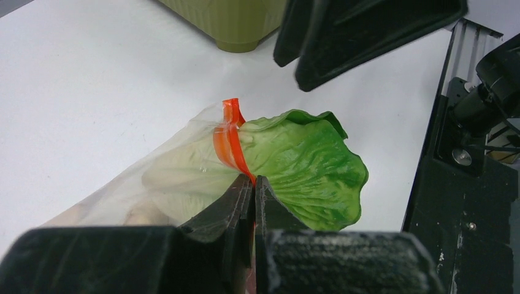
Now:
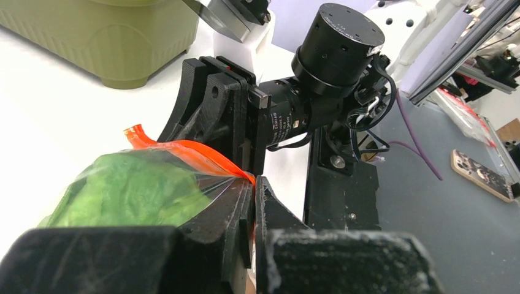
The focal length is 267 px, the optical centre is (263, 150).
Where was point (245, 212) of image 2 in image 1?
on the gripper
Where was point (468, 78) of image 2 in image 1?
out of view
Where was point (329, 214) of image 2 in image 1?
[439, 217]
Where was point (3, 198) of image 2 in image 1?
[135, 141]
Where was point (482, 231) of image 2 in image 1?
out of view
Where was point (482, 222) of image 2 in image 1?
out of view
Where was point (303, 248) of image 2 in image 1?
on the gripper
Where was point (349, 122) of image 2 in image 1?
[505, 109]
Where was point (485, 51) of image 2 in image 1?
out of view
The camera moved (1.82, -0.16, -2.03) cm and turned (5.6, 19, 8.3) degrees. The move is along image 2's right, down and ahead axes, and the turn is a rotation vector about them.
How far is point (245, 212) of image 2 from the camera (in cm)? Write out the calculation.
In image 1: it moves with the camera, so can't triangulate
Depth ≈ 9.8 cm
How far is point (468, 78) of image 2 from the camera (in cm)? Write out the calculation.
In image 1: out of view, so can't triangulate
Depth ≈ 116.2 cm
